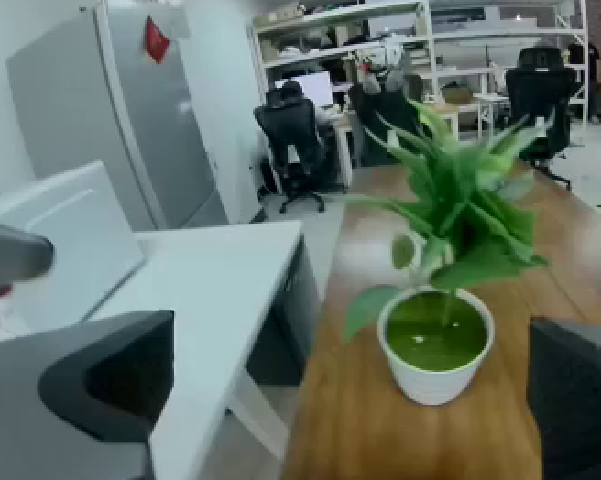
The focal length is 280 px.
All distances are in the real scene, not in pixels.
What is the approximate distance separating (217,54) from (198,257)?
197.6 cm

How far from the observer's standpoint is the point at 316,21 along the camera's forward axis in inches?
90.09

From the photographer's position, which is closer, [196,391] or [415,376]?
[415,376]

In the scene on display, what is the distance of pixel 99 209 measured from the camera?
50.2 centimetres

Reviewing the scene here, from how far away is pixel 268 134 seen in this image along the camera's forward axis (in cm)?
209.7

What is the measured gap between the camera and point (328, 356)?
0.35 meters

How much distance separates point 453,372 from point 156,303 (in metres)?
0.47

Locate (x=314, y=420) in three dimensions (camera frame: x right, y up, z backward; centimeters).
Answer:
(1.0, -19.7, -28.8)

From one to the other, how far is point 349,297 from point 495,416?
25.9cm

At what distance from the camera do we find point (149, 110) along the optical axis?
0.83m

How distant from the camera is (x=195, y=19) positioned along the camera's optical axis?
4.754 ft

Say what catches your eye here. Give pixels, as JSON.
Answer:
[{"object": "plant", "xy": [435, 345]}]

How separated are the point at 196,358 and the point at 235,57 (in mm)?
2634

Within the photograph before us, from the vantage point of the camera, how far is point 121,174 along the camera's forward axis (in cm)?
79.5

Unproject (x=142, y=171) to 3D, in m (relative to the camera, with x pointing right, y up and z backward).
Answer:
(-0.503, 0.195, -0.813)

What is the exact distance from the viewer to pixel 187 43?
1417 mm

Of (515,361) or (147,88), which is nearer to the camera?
(515,361)

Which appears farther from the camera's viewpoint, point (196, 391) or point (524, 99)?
point (524, 99)
